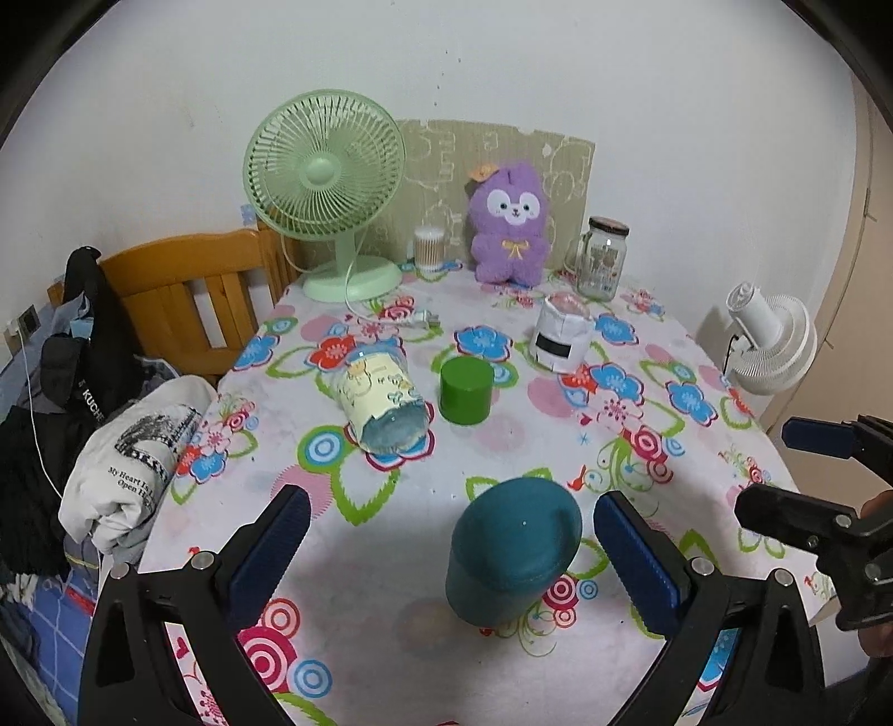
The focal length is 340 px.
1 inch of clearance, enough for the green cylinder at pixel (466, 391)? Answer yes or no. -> No
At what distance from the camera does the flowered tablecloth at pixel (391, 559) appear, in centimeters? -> 22.4 centimeters
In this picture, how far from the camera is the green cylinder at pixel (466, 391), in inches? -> 11.8 inches
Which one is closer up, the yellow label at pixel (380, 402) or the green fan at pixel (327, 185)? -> The yellow label
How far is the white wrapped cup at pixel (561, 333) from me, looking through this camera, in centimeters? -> 36.1 centimeters
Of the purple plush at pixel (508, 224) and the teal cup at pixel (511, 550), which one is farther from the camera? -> The purple plush
